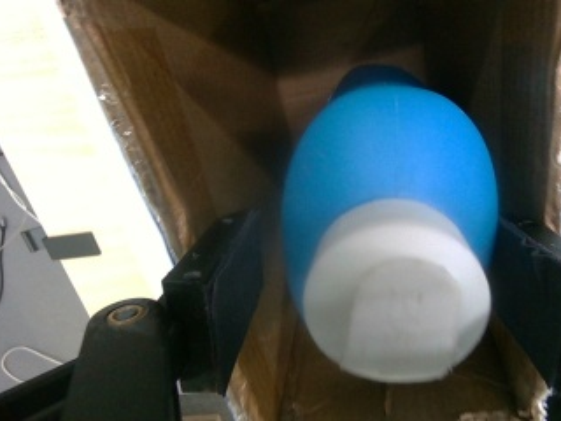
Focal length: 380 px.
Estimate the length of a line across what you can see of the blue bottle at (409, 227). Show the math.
Actual size ≈ 4.7 cm
Endpoints: (282, 217), (494, 235)
Size in pixels = sqrt((494 - 282)^2 + (235 - 217)^2) = 213 px
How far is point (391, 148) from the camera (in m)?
0.077
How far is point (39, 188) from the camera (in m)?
0.297
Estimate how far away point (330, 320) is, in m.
0.065
